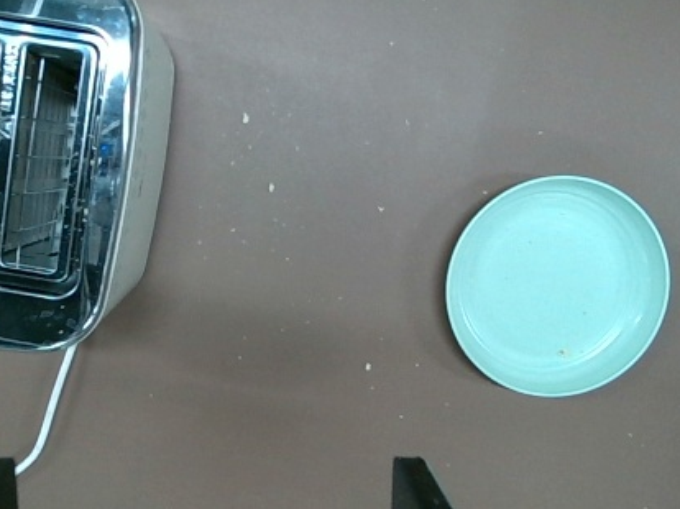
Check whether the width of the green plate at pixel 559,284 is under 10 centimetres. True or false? false
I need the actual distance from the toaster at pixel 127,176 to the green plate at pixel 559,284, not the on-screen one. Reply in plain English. Measured in 3D, the distance from the toaster at pixel 127,176 to the green plate at pixel 559,284 is 16.1 inches.
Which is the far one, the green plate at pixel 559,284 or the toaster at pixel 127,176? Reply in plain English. Of the green plate at pixel 559,284 and the toaster at pixel 127,176, the more remote from the camera is the green plate.
